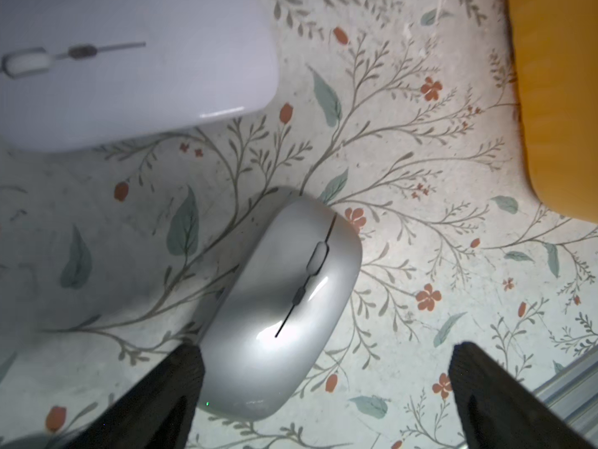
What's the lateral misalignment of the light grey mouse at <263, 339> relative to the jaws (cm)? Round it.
left: 3
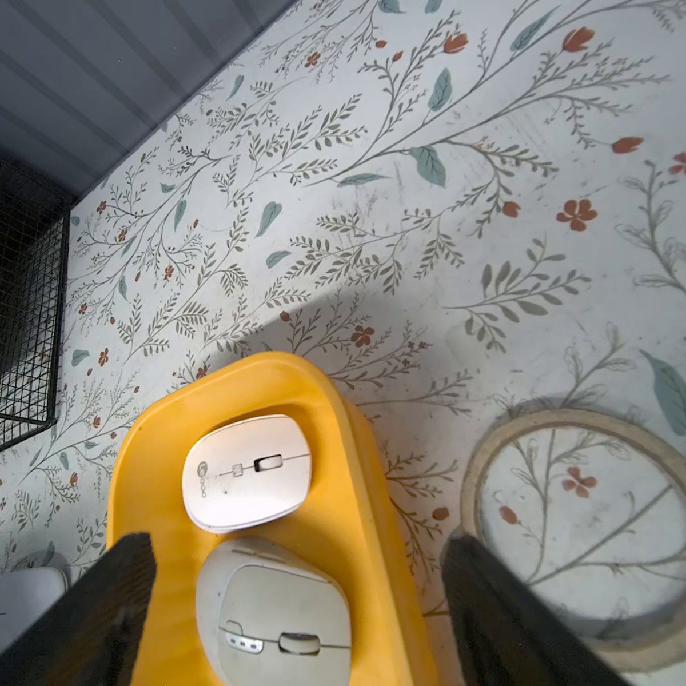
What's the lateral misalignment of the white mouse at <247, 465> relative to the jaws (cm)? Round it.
left: 3
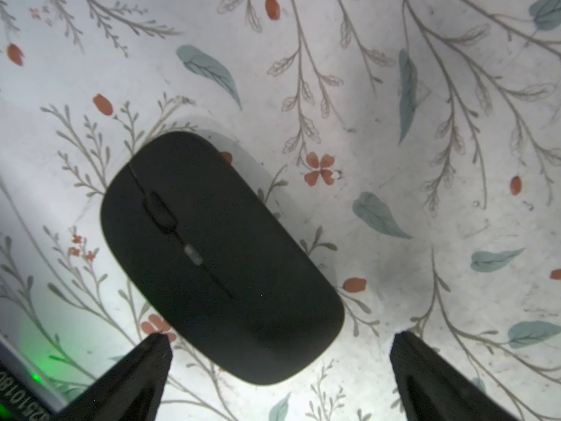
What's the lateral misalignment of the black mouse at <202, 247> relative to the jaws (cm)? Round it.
left: 3
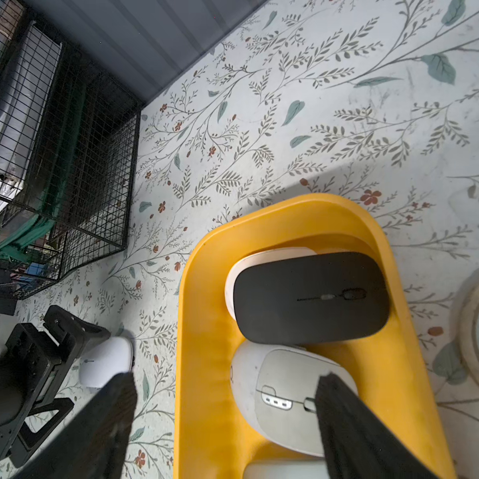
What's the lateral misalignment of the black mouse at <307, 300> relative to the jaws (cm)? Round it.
right: 6
